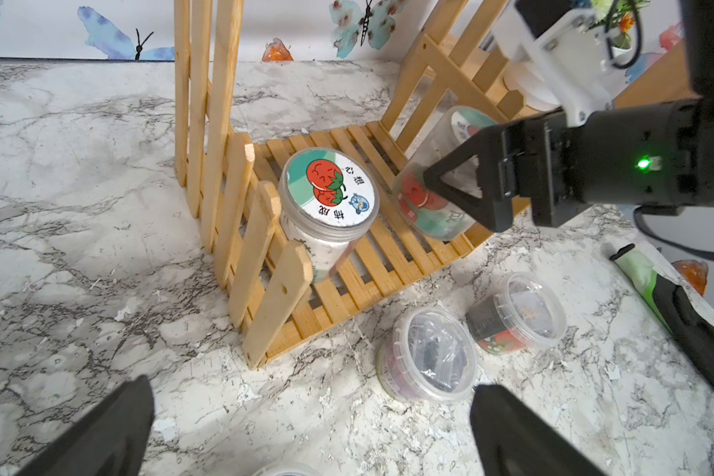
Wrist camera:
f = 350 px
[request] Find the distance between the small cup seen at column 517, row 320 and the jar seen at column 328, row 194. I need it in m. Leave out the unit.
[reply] 0.210
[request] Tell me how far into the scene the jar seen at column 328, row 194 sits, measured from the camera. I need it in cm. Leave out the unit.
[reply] 27.1
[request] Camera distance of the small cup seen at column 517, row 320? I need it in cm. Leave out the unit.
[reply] 31.6
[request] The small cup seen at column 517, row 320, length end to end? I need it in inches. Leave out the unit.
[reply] 3.3
